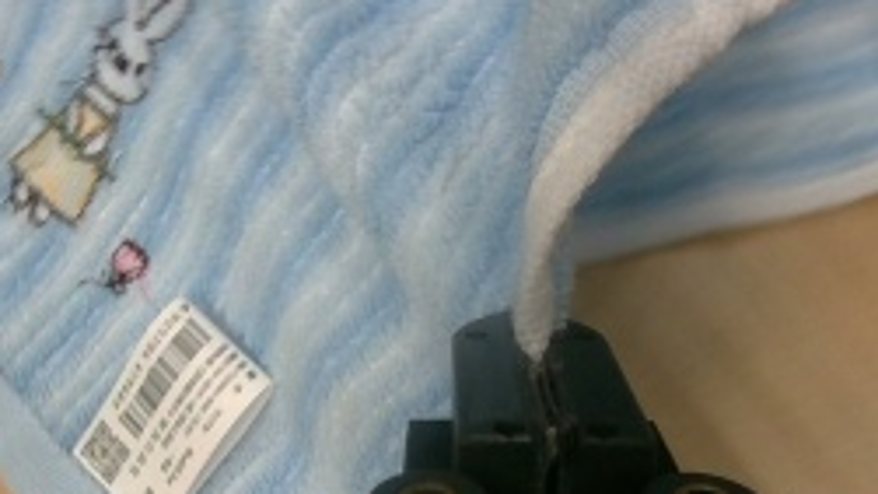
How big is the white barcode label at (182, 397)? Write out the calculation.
Real size ≈ 3.9 cm
Edge pixels: (109, 489), (229, 339)
Apparent size = sqrt((229 - 109)^2 + (489 - 339)^2) = 192 px
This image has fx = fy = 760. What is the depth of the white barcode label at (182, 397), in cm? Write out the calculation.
Depth = focal length * real size / apparent size = 760 * 3.9 / 192 = 15.4 cm
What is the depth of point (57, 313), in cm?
16.5
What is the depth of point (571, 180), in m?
0.101
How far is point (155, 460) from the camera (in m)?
0.158
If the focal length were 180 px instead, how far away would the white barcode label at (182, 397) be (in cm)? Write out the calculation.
Depth = focal length * real size / apparent size = 180 * 3.9 / 192 = 3.7 cm
